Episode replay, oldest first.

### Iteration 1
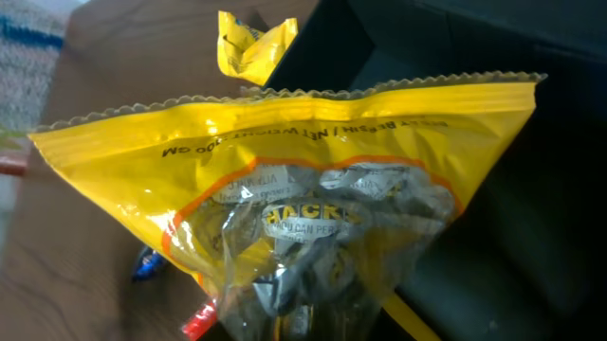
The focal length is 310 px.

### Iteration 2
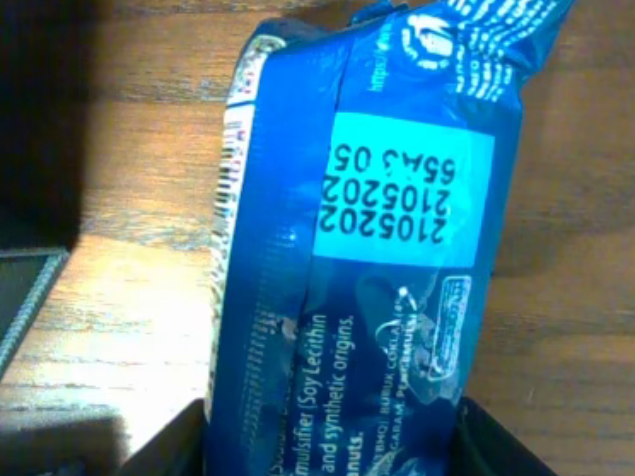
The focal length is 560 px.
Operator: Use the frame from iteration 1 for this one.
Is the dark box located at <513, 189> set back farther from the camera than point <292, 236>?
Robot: yep
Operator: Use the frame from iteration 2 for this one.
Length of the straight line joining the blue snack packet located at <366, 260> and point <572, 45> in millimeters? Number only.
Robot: 69
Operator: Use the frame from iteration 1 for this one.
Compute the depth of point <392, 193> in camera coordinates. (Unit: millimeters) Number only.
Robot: 80
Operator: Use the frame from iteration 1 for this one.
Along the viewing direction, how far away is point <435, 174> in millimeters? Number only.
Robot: 81
